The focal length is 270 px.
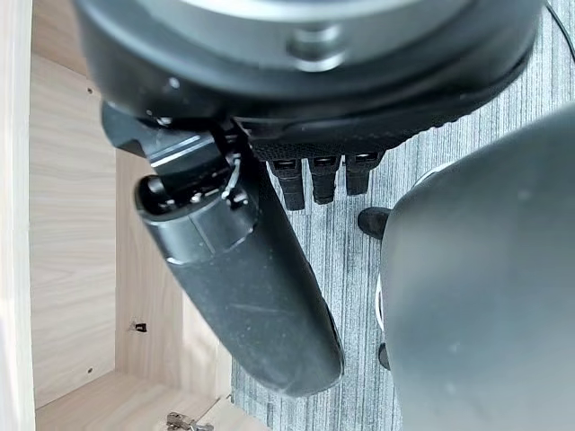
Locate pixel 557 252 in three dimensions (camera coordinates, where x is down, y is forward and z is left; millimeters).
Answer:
(8, 76, -76)

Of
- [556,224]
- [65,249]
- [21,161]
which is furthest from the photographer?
[65,249]

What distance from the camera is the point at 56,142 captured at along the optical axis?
46.8cm

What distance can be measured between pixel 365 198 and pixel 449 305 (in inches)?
18.79

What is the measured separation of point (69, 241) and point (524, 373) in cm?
63.7

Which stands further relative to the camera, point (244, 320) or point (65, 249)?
point (65, 249)

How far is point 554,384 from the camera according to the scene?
75 millimetres

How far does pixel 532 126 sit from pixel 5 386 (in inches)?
16.84

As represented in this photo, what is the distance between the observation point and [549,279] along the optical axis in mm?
77

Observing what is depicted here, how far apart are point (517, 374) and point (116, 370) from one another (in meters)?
0.741

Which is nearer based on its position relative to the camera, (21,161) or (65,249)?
(21,161)

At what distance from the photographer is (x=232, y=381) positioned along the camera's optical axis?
60.3 centimetres

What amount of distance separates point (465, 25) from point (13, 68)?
341mm

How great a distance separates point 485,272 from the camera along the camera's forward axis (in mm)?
93

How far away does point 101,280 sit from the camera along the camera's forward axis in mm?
577

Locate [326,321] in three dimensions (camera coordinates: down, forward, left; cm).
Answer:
(3.9, 10.8, -1.6)

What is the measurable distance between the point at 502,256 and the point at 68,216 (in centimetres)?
62.5

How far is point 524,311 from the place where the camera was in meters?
0.082

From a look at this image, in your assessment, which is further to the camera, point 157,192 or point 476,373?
point 476,373

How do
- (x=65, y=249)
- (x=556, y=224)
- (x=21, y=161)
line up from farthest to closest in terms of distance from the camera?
(x=65, y=249) → (x=21, y=161) → (x=556, y=224)

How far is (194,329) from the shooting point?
55.9cm

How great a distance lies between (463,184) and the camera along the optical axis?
111mm

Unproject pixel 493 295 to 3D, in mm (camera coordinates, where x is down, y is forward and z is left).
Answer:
(24, 90, -69)
